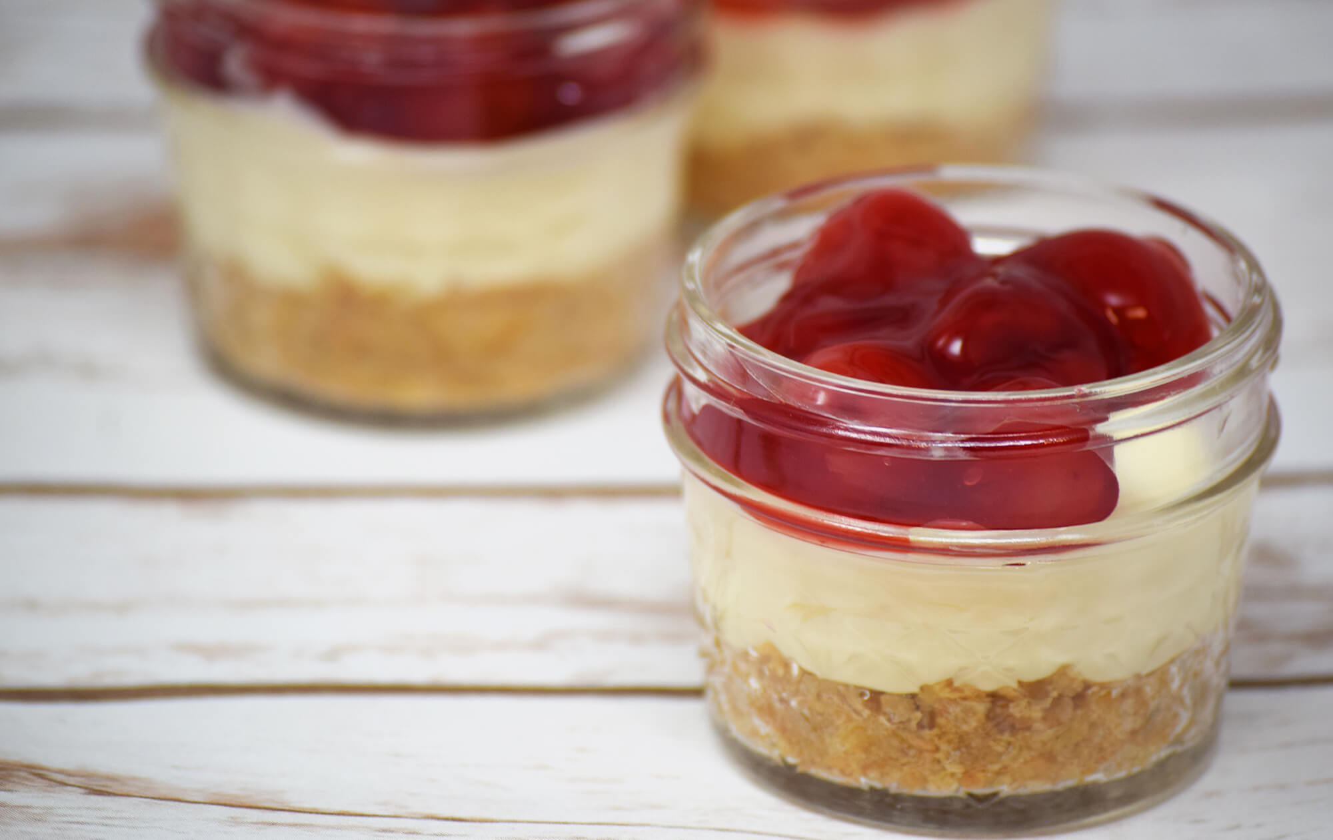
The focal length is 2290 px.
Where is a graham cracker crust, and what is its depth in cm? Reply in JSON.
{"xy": [964, 725], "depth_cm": 25.6}
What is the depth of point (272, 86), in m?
0.348
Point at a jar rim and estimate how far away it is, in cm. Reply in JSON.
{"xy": [1118, 388], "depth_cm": 24.6}
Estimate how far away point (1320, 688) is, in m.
0.292
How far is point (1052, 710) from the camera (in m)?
0.256
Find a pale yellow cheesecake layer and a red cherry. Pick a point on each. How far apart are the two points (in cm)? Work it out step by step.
Pale yellow cheesecake layer: at (973, 599), depth ~ 25.1 cm
Red cherry: at (1126, 290), depth ~ 26.5 cm
Gap across the image ~ 4.0 cm
Depth gap = 26.5 - 25.1 = 1.4 cm
Total distance = sqrt(gap across the image**2 + depth gap**2) = sqrt(4.0**2 + 1.4**2) = 4.2 cm
